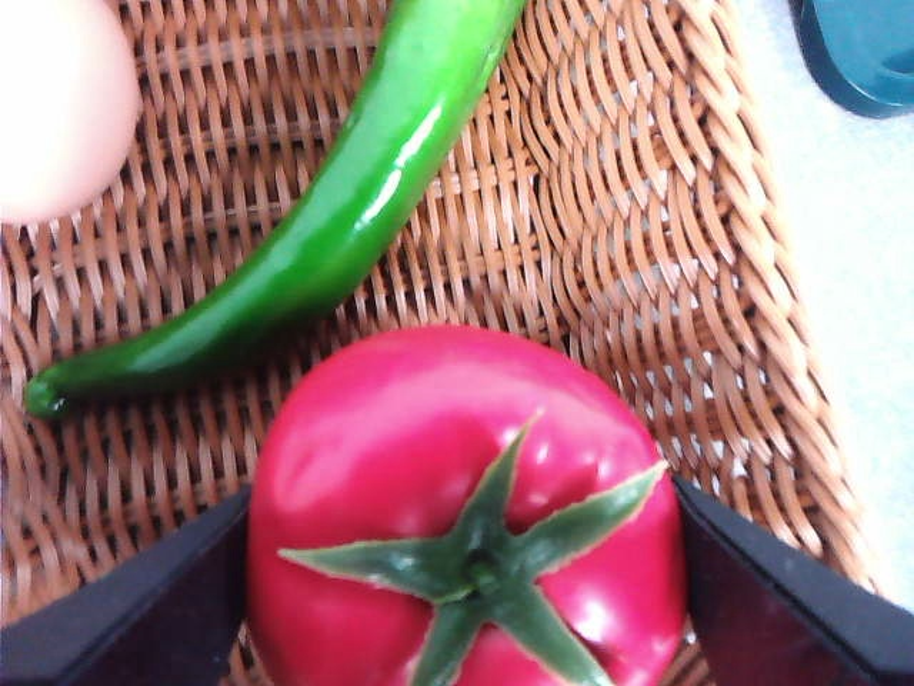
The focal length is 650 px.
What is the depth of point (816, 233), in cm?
20.5
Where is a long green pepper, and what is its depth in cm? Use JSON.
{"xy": [357, 186], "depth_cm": 14.7}
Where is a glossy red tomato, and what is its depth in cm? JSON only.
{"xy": [429, 443], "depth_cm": 9.9}
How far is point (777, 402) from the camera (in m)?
0.131
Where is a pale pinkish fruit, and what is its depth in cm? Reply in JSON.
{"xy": [50, 99], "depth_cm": 13.1}
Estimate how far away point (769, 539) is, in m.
0.096
